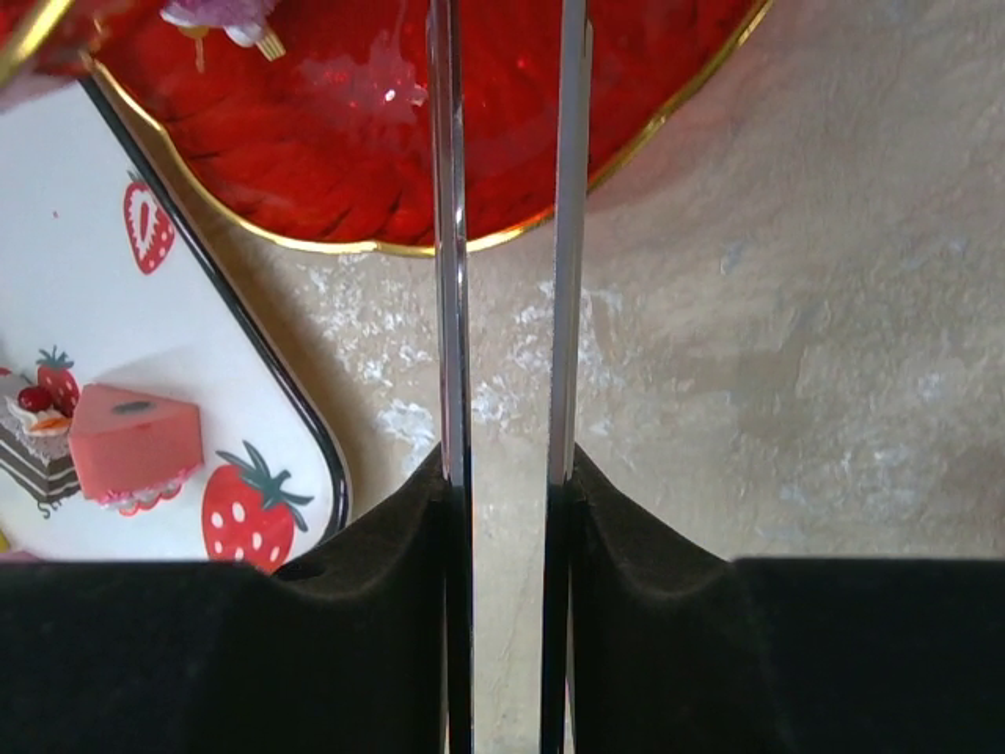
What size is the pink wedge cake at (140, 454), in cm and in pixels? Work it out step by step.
Actual size ≈ 5.3 cm
Endpoints: (69, 440), (201, 466)
Size in the image = √((201 - 69)² + (466 - 440)²) = 135 px
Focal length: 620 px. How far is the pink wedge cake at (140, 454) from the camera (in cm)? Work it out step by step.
Depth = focal length · actual size / size in the image = 620 · 5.3 / 135 = 24.3 cm
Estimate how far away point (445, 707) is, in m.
0.106
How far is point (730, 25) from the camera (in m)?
0.131
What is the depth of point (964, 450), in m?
0.168
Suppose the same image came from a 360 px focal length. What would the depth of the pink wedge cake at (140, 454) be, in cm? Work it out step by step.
Depth = focal length · actual size / size in the image = 360 · 5.3 / 135 = 14.1 cm
